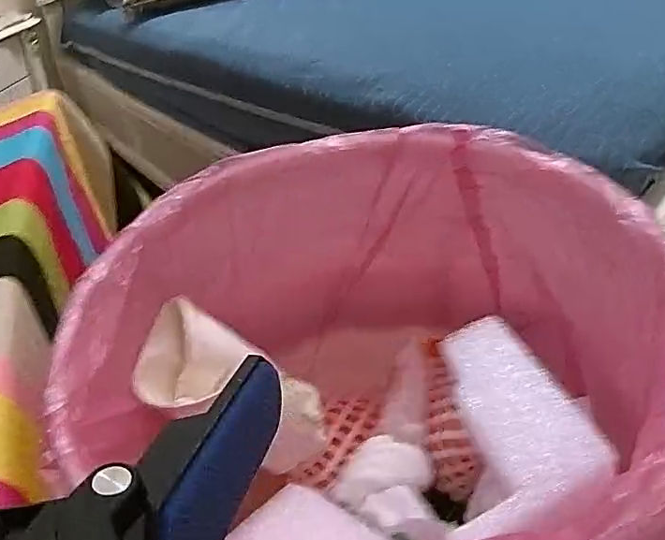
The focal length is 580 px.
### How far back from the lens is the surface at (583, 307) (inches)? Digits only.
8.9

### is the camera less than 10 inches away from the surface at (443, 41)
no

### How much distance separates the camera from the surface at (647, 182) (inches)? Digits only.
21.3

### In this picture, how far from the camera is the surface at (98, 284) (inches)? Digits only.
8.3

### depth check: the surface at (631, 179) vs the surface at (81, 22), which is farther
surface at (81, 22)

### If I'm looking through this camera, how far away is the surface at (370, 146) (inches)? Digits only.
10.5

